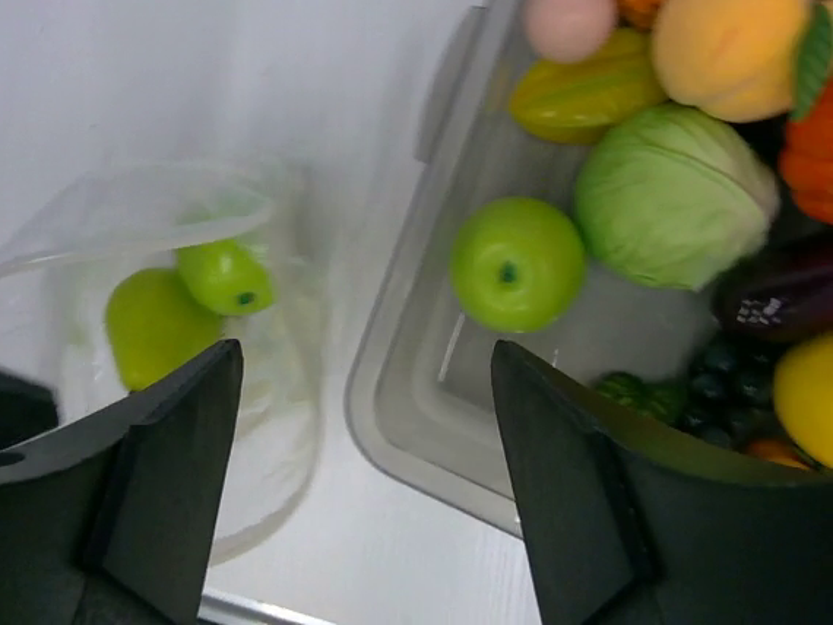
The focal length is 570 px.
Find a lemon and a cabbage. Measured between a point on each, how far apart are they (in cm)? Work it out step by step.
Lemon: pixel (805, 370), depth ≈ 27.7 cm
Cabbage: pixel (675, 197), depth ≈ 27.9 cm
Offset across the image ≈ 10.6 cm
Depth offset = 27.9 - 27.7 = 0.2 cm
Distance = √(offset across the image² + depth offset²) = √(10.6² + 0.2²) = 10.6 cm
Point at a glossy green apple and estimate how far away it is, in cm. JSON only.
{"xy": [221, 270], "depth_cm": 34.6}
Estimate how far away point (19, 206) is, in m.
0.485
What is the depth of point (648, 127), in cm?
29.2
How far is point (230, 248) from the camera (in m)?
0.330
